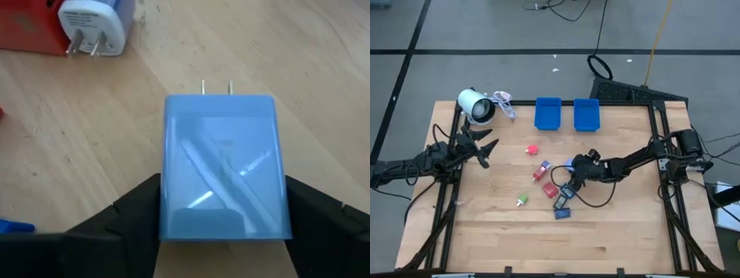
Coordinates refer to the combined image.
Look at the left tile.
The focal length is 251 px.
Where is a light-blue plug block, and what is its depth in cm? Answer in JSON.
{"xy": [221, 167], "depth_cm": 8.8}
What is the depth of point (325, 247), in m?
0.07
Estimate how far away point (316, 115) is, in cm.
13.2
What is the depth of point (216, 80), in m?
0.14
